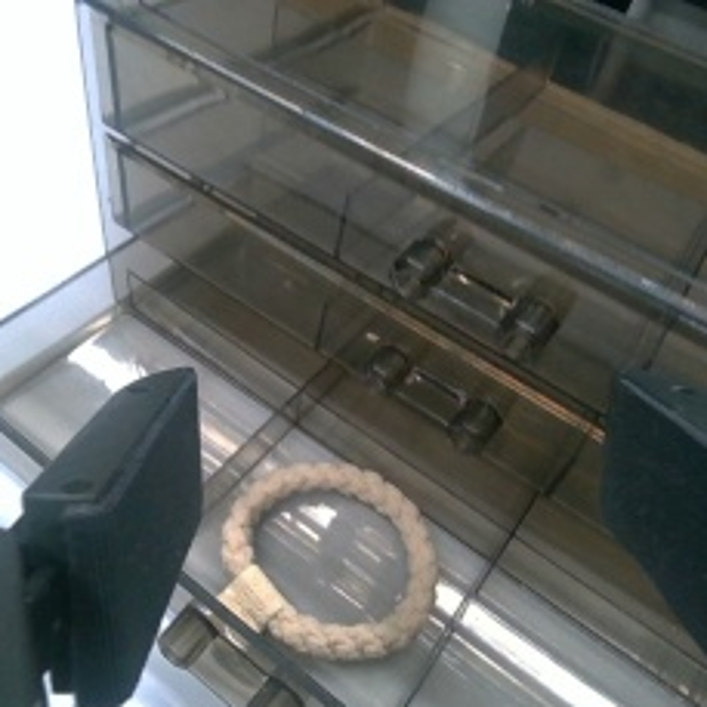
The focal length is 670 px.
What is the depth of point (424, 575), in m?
0.179
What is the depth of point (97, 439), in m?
0.080
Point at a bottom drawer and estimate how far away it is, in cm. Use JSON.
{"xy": [551, 656], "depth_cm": 17.7}
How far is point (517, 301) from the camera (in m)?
0.136
